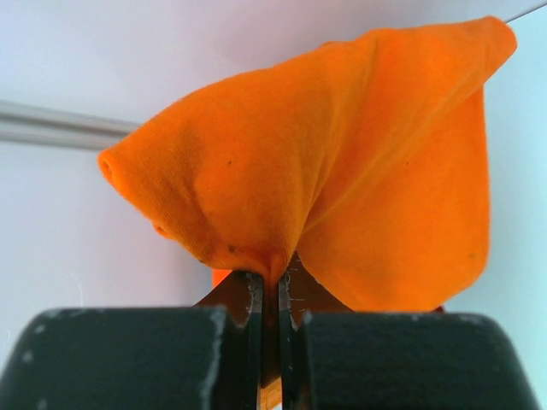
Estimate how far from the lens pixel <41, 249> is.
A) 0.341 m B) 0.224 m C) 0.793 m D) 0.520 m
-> A)
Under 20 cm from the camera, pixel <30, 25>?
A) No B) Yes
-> A)
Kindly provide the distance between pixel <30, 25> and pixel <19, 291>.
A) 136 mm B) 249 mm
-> B)
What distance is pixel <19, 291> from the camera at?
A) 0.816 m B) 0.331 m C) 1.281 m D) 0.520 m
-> B)
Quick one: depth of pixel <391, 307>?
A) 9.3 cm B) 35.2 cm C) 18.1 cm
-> C)
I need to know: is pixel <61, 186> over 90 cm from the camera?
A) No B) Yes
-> A)
